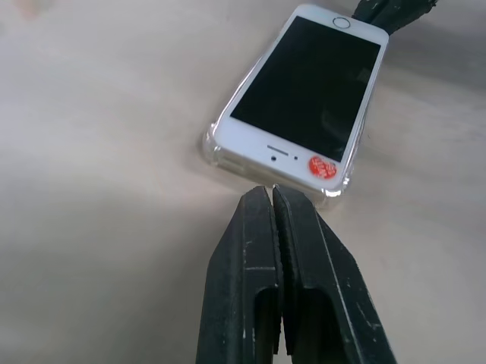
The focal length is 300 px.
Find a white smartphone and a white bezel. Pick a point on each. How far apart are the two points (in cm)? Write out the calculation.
White smartphone: pixel (292, 119), depth ≈ 13.0 cm
White bezel: pixel (235, 136), depth ≈ 12.1 cm
Difference in the image plane ≈ 2.6 cm
Depth difference = 13.0 − 12.1 = 0.9 cm
Total distance = √(difference in the image plane² + depth difference²) = √(2.6² + 0.9²) = 2.8 cm
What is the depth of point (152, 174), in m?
0.12
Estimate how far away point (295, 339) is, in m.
0.06
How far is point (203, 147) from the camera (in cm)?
12.5
